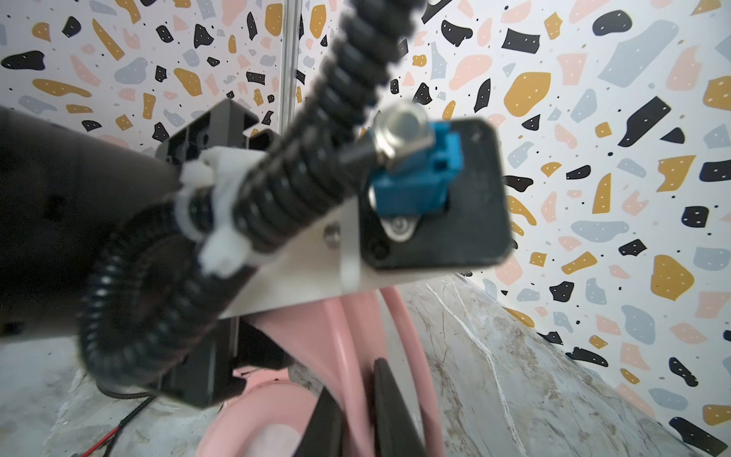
point 72,385-point 652,41 closer to camera: Point 72,385
depth to point 398,428: 63 millimetres
point 72,63-point 161,66 closer to camera: Point 72,63
point 324,378 distance to camera: 82 millimetres
estimated 3D distance, point 161,66 to point 72,63: 132 millimetres
